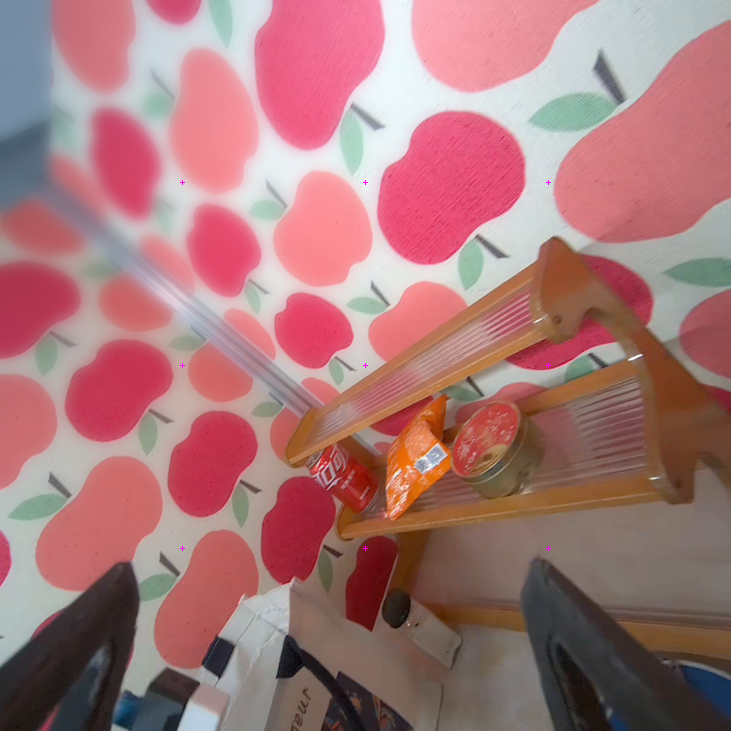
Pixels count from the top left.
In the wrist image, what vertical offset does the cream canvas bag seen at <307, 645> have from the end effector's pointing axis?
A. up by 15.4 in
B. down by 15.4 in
B
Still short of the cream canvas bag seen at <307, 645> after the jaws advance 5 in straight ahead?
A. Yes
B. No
A
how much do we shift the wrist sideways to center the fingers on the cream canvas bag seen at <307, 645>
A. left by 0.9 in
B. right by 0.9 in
A
